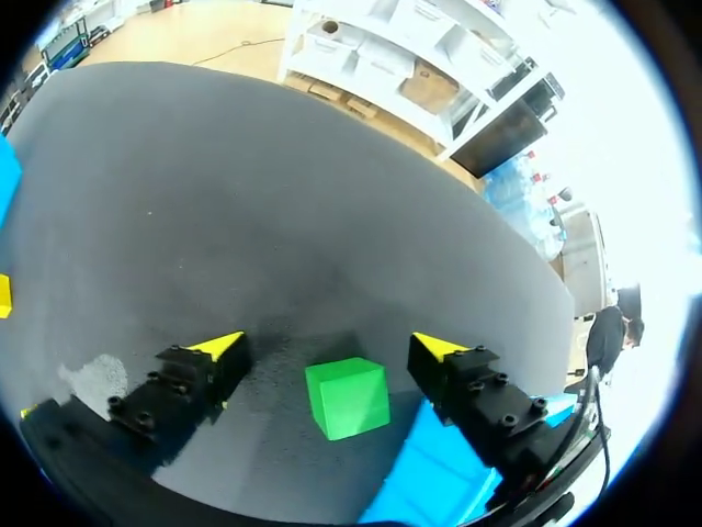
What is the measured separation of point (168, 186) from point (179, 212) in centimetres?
2.0

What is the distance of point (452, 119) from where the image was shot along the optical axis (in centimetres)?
120.4

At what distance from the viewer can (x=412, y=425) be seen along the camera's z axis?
0.111 m

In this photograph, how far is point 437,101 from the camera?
1024mm

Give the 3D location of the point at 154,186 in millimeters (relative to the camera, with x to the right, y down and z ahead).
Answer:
(-107, -41, 100)

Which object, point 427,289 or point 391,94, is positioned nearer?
point 427,289

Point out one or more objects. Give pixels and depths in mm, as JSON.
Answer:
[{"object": "green cube", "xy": [347, 399], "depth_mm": 80}]

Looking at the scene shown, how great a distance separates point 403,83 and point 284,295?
1387 millimetres

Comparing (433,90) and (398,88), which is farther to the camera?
(398,88)

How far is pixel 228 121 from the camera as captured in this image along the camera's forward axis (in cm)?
12.4

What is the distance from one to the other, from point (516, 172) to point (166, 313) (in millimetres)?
1630

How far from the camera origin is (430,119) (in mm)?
1107

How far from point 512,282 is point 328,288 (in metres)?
0.181

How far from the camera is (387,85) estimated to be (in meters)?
0.929

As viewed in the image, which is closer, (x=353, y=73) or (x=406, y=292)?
(x=406, y=292)

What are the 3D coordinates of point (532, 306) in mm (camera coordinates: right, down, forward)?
(214, 56, 181)

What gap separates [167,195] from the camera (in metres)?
0.102

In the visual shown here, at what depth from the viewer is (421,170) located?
0.532ft
